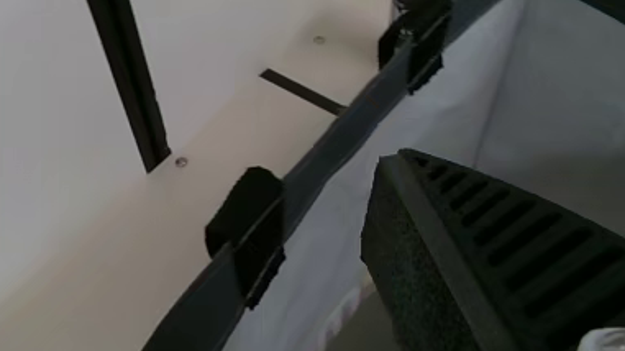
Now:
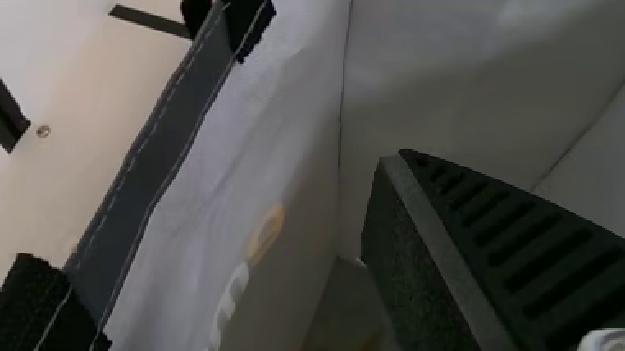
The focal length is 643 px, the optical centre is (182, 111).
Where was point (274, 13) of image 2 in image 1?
[441, 67]
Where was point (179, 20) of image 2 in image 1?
[322, 93]
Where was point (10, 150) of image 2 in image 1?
[149, 171]
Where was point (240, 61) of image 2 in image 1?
[410, 93]
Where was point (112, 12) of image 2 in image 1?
[263, 74]
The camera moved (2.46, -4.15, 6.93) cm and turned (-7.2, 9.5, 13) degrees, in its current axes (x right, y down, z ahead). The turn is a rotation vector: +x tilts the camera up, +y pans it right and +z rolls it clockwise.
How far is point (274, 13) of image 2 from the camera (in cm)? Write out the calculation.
In image 1: (441, 67)
Lens distortion: small
Without the rotation = (441, 67) rotated by (7.2, -9.5, -13) degrees = (304, -55)
Disparity in y = -55 - 13 = -68 px
Pixels from centre = -55 - 111 = -166 px
Depth = (focal length * move down - pixels from centre * move ahead) / disparity = (643 * (-4.15) - (-166) * 6.93) / (-68) = (-2668.45 - (-1150.38)) / (-68) = -1518.07 / (-68) = 22.3 cm
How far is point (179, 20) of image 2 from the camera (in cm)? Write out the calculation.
In image 1: (322, 93)
Lens distortion: small
Without the rotation = (322, 93) rotated by (7.2, -9.5, -13) degrees = (199, -6)
Disparity in y = -6 - 20 = -26 px
Pixels from centre = -6 - 111 = -117 px
Depth = (focal length * move down - pixels from centre * move ahead) / disparity = (643 * (-4.15) - (-117) * 6.93) / (-26) = (-2668.45 - (-810.81)) / (-26) = -1857.64 / (-26) = 71.4 cm
